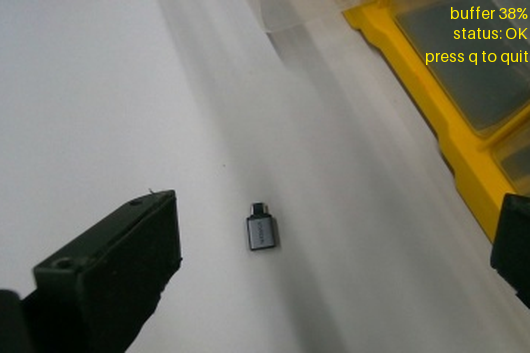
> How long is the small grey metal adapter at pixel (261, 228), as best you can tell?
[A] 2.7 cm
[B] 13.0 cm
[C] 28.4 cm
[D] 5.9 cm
[A] 2.7 cm
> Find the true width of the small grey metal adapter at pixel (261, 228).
1.5 cm
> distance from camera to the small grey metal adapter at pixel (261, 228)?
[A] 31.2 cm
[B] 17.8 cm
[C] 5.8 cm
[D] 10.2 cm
[B] 17.8 cm
